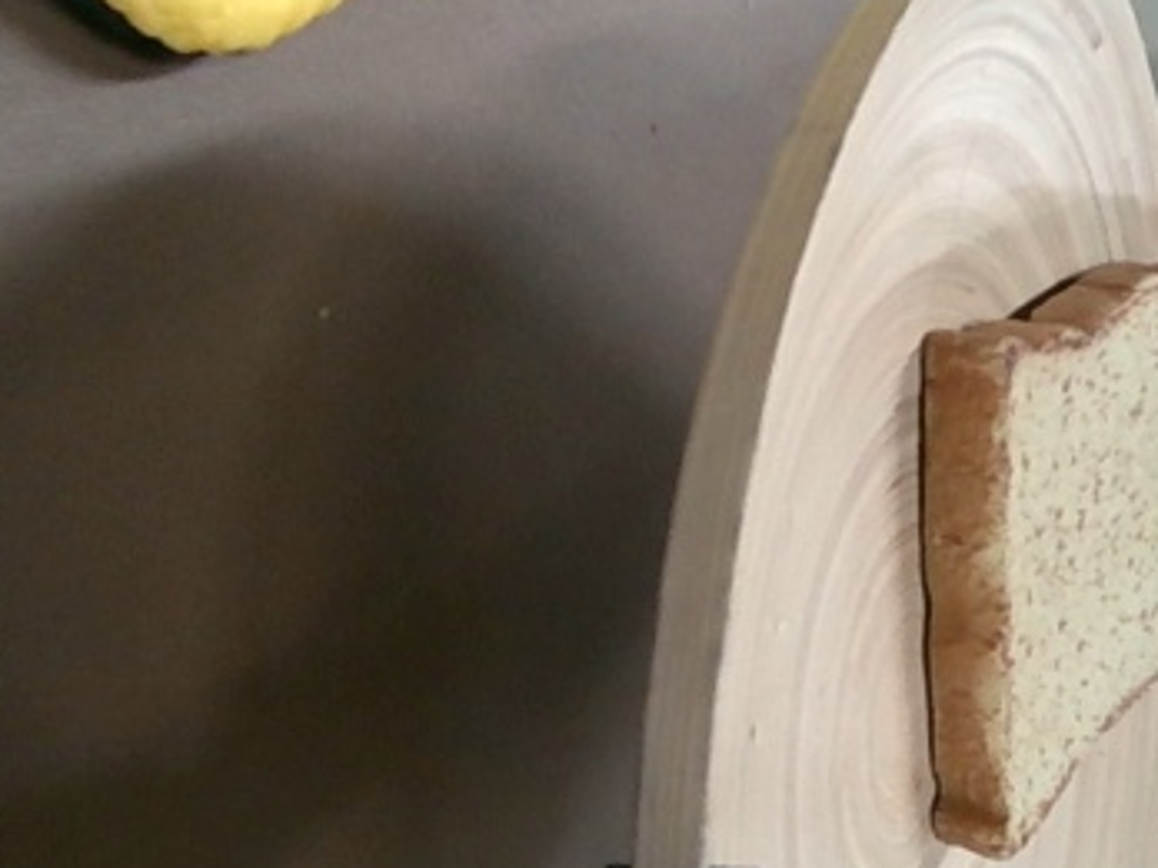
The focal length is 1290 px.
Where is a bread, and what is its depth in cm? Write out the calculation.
Location: (1086, 427)
Edges: (1088, 274), (1088, 753)
Apparent size = 753 − 274 = 479 px
Actual size ≈ 10.6 cm
Distance = focal length × actual size / apparent size = 1290 × 10.6 / 479 = 28.5 cm
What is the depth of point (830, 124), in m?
0.166
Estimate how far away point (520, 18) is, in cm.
28.4
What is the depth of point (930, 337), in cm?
24.3
